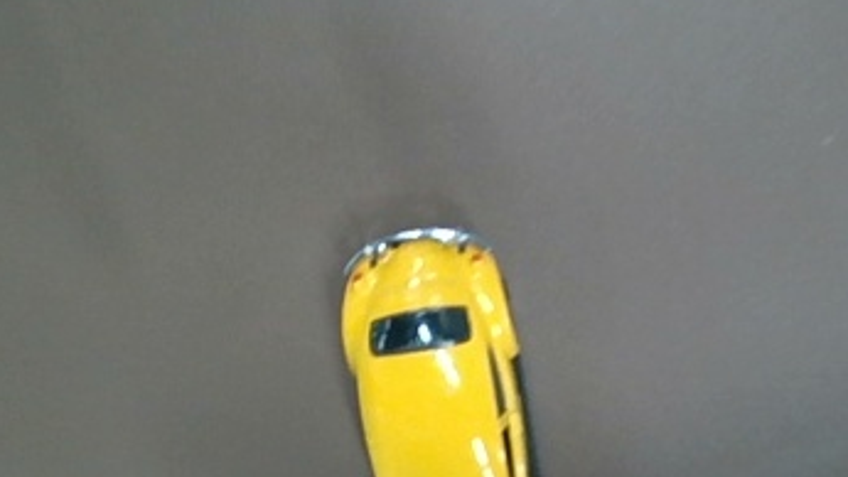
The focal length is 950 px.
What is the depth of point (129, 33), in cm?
26.6
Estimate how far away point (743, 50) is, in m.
0.264
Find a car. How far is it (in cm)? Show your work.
Pixel: (428, 318)
Endpoints: (364, 434), (523, 405)
Span in the image = sqrt((523 - 364)**2 + (434 - 405)**2) = 162 px
Real span ~ 4.3 cm
Distance = focal length * real span / span in the image = 950 * 4.3 / 162 = 25.2 cm
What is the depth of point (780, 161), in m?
0.267
